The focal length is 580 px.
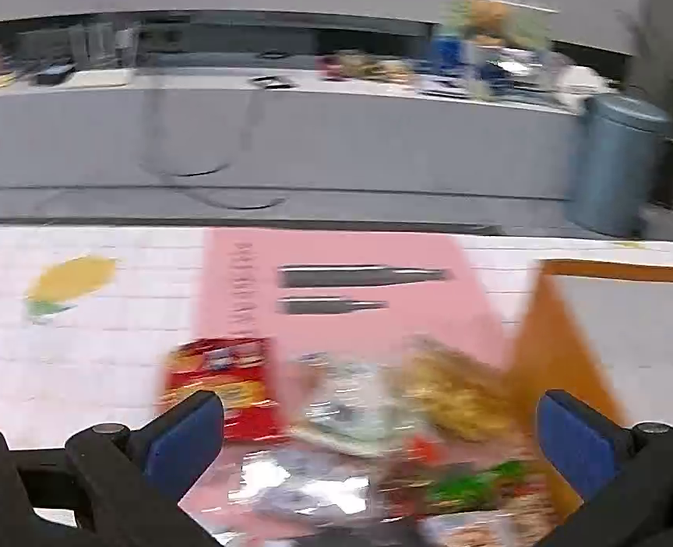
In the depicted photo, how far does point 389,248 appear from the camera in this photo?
0.630m

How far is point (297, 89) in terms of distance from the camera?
59.72 inches

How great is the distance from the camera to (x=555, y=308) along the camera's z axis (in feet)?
1.226

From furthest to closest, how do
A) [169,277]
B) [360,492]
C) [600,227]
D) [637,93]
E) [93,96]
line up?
1. [637,93]
2. [600,227]
3. [93,96]
4. [169,277]
5. [360,492]

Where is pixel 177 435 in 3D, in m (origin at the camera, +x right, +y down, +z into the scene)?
(-0.034, 0.034, 0.117)

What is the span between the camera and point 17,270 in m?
0.539

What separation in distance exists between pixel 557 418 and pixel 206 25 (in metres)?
1.741

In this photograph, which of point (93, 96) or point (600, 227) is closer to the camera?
point (93, 96)

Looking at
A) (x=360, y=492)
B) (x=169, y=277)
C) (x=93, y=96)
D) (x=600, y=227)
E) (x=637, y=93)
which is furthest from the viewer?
(x=637, y=93)

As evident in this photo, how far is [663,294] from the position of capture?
432 mm

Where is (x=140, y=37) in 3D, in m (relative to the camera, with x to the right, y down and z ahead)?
(-0.605, -0.709, 1.593)

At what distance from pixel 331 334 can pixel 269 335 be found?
0.053 m

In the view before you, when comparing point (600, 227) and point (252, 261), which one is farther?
point (600, 227)

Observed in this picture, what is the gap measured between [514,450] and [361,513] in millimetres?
121

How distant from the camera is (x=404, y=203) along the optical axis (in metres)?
1.663

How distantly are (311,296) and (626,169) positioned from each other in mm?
1306

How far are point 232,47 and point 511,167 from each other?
36.35 inches

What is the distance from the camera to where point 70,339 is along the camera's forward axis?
18.21 inches

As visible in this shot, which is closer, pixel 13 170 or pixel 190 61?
pixel 13 170

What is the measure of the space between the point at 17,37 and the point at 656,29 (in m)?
2.154

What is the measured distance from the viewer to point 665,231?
5.411 feet

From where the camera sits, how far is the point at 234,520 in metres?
0.332

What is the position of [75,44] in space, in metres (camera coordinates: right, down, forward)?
(-0.804, -0.686, 1.546)
